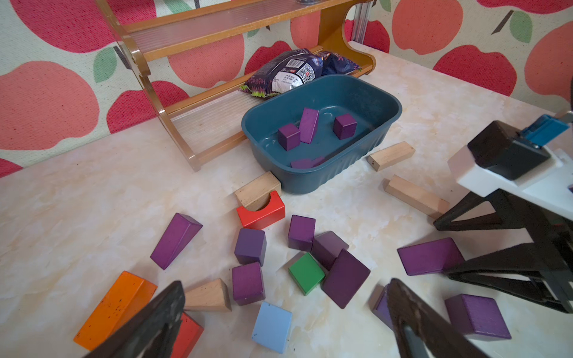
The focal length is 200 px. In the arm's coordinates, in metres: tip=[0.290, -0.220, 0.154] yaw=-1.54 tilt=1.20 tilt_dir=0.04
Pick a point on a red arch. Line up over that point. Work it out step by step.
Red arch: pixel (260, 214)
Going straight down, the gripper lands at: (287, 324)
Gap right in the picture ≈ -0.033 m
Gap up in the picture ≈ 0.108 m
Picture right, in the arm's axes = (cos(yaw), sin(yaw)) = (cos(-1.54), sin(-1.54)) = (0.031, -1.000)
Picture up, in the arm's axes = (-sin(yaw), cos(yaw)) = (1.000, 0.031)
Move = gap right · picture right + gap up · picture up = -0.033 · (0.031, -1.000) + 0.108 · (1.000, 0.031) = (0.107, 0.036) m
Goal = tip + move = (0.290, -0.220) + (0.107, 0.036) = (0.397, -0.184) m
Distance to move = √(0.107² + 0.036²) = 0.113 m
Already lined up (within 0.02 m)? 0.113 ≥ 0.02, so no
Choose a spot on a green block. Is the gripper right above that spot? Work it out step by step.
Green block: pixel (307, 273)
Going straight down, the gripper lands at: (287, 324)
Gap right in the picture ≈ 0.021 m
Gap up in the picture ≈ 0.045 m
Picture right, in the arm's axes = (cos(yaw), sin(yaw)) = (cos(-1.54), sin(-1.54)) = (0.031, -1.000)
Picture up, in the arm's axes = (-sin(yaw), cos(yaw)) = (1.000, 0.031)
Move = gap right · picture right + gap up · picture up = 0.021 · (0.031, -1.000) + 0.045 · (1.000, 0.031) = (0.046, -0.020) m
Goal = tip + move = (0.290, -0.220) + (0.046, -0.020) = (0.336, -0.240) m
Distance to move = √(0.046² + (-0.020)²) = 0.050 m
Lined up (within 0.02 m)? 0.050 ≥ 0.02, so no
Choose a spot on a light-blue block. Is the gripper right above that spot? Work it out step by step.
Light-blue block: pixel (271, 322)
Going straight down, the gripper lands at: (287, 324)
Gap right in the picture ≈ -0.015 m
Gap up in the picture ≈ 0.002 m
Picture right, in the arm's axes = (cos(yaw), sin(yaw)) = (cos(-1.54), sin(-1.54)) = (0.031, -1.000)
Picture up, in the arm's axes = (-sin(yaw), cos(yaw)) = (1.000, 0.031)
Move = gap right · picture right + gap up · picture up = -0.015 · (0.031, -1.000) + 0.002 · (1.000, 0.031) = (0.002, 0.015) m
Goal = tip + move = (0.290, -0.220) + (0.002, 0.015) = (0.292, -0.205) m
Distance to move = √(0.002² + 0.015²) = 0.015 m
Lined up (within 0.02 m)? 0.015 < 0.02, so yes
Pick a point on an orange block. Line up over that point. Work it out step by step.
Orange block: pixel (117, 305)
Going straight down, the gripper lands at: (287, 324)
Gap right in the picture ≈ -0.165 m
Gap up in the picture ≈ 0.015 m
Picture right, in the arm's axes = (cos(yaw), sin(yaw)) = (cos(-1.54), sin(-1.54)) = (0.031, -1.000)
Picture up, in the arm's axes = (-sin(yaw), cos(yaw)) = (1.000, 0.031)
Move = gap right · picture right + gap up · picture up = -0.165 · (0.031, -1.000) + 0.015 · (1.000, 0.031) = (0.010, 0.165) m
Goal = tip + move = (0.290, -0.220) + (0.010, 0.165) = (0.300, -0.055) m
Distance to move = √(0.010² + 0.165²) = 0.165 m
Already lined up (within 0.02 m)? 0.165 ≥ 0.02, so no
